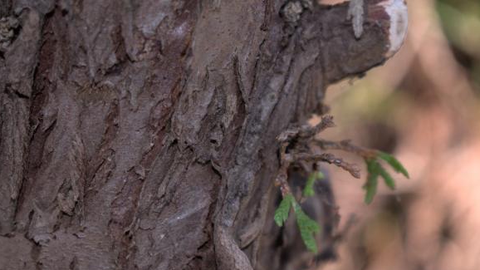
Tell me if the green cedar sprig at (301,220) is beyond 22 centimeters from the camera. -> Yes.
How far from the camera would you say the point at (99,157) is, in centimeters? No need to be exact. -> 29 centimeters.
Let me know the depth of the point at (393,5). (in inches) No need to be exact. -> 12 inches.
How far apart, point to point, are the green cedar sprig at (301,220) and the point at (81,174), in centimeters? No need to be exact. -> 7 centimeters.
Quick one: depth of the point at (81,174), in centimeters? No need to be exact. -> 29 centimeters.
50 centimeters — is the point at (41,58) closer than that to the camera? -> Yes.
